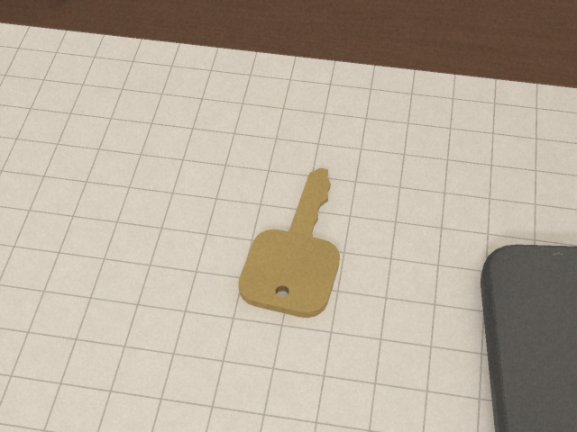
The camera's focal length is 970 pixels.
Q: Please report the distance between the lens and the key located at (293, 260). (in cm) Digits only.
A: 28.4
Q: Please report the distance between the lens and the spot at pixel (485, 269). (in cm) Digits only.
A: 27.7
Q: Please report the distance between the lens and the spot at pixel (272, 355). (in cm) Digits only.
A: 26.8
